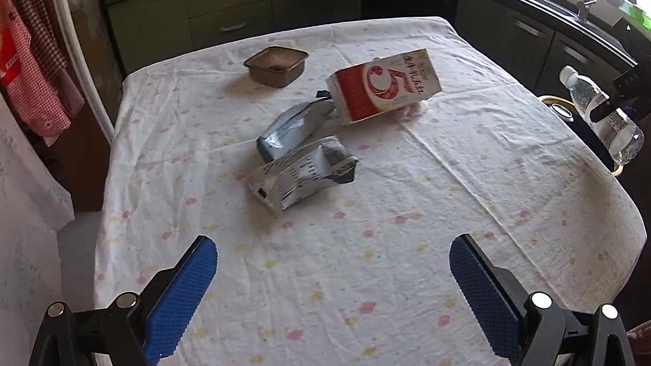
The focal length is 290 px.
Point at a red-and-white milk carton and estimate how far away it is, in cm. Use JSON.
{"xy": [384, 91], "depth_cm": 27.3}
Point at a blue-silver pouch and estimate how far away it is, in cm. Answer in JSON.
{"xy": [293, 128], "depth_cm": 26.2}
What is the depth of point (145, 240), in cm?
19.7
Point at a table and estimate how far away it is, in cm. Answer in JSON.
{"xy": [380, 320], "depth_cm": 16.4}
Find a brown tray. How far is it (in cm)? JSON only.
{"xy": [275, 66], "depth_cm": 36.5}
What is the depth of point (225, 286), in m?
0.178
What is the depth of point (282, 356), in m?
0.146
